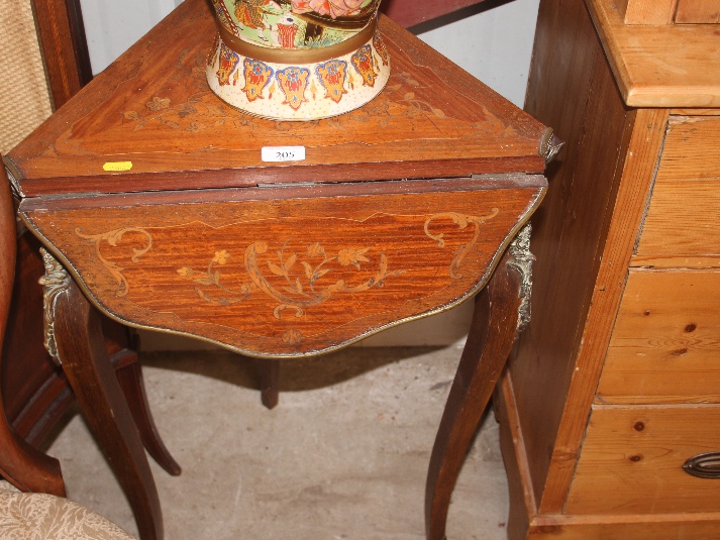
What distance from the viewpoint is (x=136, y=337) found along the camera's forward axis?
1.48 meters

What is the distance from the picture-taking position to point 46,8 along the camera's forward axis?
3.86 feet

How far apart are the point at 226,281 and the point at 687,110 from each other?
0.54 meters

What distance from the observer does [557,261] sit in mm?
1304

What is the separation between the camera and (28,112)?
1.32 m

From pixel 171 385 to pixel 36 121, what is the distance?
68cm

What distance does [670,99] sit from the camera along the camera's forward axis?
2.97 feet

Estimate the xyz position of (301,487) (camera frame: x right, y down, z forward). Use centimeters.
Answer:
(-11, 41, 165)

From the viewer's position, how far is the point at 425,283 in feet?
3.44

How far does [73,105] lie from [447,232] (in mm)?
465

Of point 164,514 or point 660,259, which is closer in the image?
point 660,259

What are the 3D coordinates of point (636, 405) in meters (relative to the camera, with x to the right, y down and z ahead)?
(0.39, 0.19, 1.25)

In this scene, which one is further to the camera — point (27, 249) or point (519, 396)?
point (519, 396)

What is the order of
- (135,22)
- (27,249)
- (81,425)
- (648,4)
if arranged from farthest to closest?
(81,425) → (135,22) → (27,249) → (648,4)

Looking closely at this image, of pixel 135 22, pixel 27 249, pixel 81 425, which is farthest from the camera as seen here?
pixel 81 425

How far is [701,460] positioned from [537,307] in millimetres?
335

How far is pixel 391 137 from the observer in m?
0.99

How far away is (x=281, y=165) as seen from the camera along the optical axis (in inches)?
37.6

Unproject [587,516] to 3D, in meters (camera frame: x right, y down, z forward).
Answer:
(0.36, 0.40, 1.42)

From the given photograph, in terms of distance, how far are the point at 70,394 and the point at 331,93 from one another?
0.69m

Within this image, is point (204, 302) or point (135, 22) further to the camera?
point (135, 22)

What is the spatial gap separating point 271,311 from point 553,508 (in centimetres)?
64

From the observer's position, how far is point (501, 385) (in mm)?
1687
